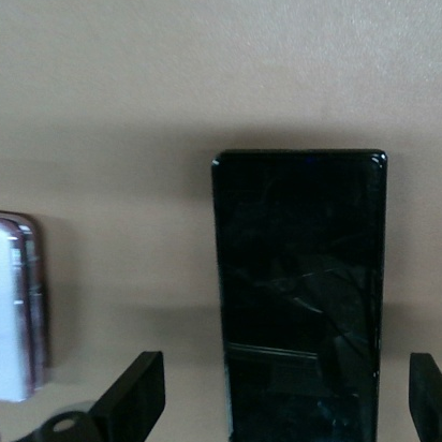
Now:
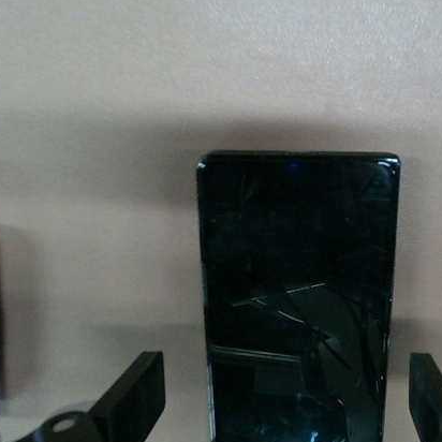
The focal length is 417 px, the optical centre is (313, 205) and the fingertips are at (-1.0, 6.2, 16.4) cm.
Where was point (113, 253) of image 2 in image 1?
[142, 241]
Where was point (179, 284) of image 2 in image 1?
[199, 269]
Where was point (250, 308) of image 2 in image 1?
[268, 292]
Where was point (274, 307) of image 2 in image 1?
[291, 292]
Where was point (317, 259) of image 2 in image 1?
[317, 241]
